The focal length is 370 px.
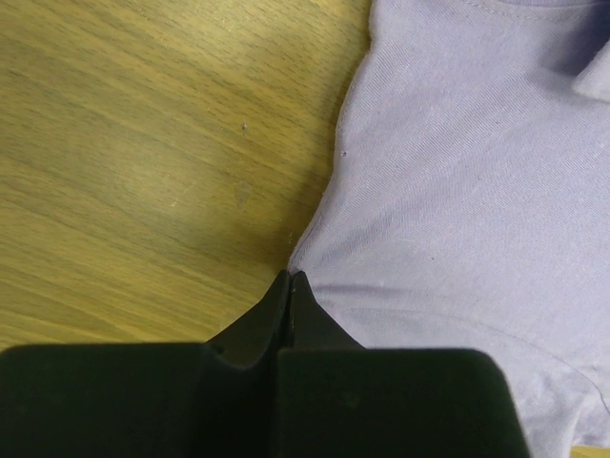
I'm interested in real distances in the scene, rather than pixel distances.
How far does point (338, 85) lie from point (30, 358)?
0.128 metres

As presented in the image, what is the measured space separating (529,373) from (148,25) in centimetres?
24.2

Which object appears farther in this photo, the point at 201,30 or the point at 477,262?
the point at 477,262

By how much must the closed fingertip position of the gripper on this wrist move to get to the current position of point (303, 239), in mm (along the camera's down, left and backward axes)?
(-14, -4, -5)

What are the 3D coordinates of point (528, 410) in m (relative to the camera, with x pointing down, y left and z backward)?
(0.104, -0.130, -0.217)

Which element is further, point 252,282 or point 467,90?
point 252,282

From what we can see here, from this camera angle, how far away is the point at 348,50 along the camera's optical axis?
13.3cm

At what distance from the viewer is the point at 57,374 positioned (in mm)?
33

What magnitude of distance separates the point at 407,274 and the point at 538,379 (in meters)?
0.114

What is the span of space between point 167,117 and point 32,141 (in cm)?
4.9

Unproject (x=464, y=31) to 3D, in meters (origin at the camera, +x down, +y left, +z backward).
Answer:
(-0.073, -0.056, -0.132)

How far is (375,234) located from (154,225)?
90mm

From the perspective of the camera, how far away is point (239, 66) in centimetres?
13.1

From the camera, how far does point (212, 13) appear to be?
12.4 centimetres

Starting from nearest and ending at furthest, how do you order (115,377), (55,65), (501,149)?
(115,377)
(55,65)
(501,149)

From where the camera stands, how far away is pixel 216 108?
13.5 cm

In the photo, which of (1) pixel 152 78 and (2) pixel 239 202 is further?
(2) pixel 239 202

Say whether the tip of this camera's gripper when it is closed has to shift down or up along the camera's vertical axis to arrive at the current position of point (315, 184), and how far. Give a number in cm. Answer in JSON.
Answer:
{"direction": "up", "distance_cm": 3.6}

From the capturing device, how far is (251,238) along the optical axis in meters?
0.156

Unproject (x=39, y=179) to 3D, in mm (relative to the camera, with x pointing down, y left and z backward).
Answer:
(-20, 100, -138)

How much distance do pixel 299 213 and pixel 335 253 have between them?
0.022 meters

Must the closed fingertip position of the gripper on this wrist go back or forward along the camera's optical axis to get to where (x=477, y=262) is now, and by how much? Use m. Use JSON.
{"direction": "forward", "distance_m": 0.019}

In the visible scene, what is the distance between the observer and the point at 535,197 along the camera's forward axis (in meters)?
0.161

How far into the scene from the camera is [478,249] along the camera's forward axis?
16.6 centimetres

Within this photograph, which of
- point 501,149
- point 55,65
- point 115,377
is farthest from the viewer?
point 501,149

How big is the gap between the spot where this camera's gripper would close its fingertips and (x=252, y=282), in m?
0.025

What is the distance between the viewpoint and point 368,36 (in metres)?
0.132
